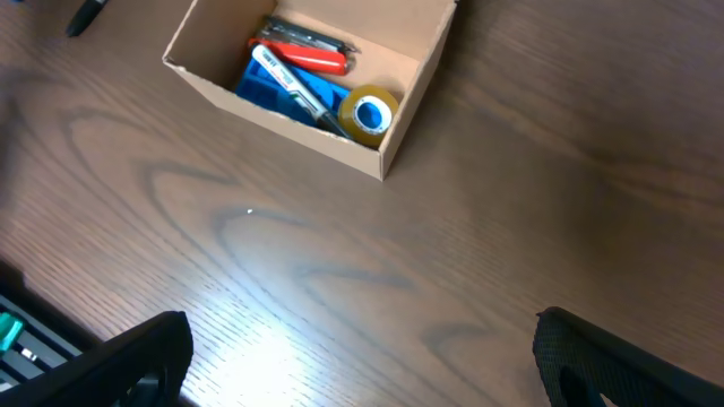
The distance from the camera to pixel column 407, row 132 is 14.4 inches.
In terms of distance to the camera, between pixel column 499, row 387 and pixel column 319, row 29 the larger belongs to pixel column 319, row 29.
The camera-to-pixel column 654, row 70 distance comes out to 14.2 inches.
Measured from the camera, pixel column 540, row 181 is 13.9 inches away.
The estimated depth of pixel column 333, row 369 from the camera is 13.4 inches.
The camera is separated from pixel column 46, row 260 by 14.7 inches.
